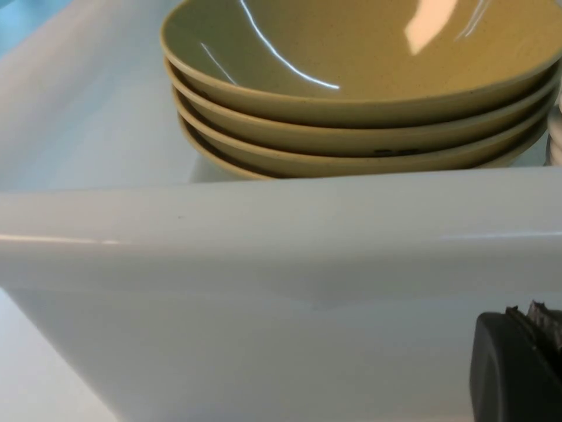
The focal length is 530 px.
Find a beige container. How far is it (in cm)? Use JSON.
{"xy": [329, 63], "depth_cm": 35.6}
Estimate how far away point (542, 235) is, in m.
0.13
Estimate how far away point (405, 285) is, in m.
0.14
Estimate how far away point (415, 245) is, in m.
0.14
